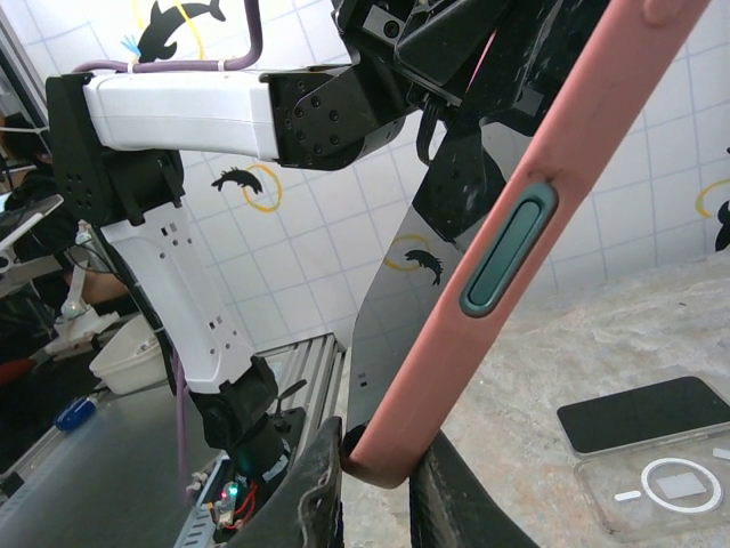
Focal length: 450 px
- Would the teal side button at 507,265 be left of centre in a horizontally flipped copy of this image?
A) yes B) no
- A) yes
- Going by the picture, should the teal side button at 507,265 be shifted left or right to make it more off-centre?
A) right B) left
- A) right
